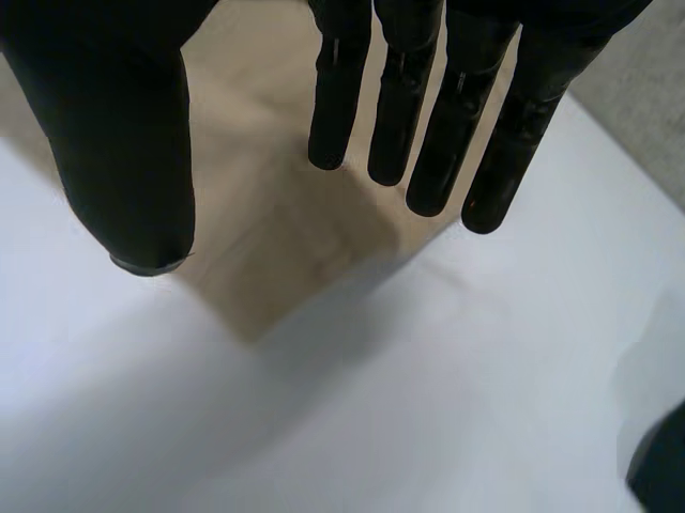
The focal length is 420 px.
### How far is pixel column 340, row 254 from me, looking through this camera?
26.0 centimeters

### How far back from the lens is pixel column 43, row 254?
18.4 centimeters

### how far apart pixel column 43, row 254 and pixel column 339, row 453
16.0 centimeters

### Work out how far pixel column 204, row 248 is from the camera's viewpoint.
22.1 centimeters

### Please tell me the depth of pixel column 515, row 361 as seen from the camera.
27.7 centimeters

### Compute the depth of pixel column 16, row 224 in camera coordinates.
18.6 centimeters

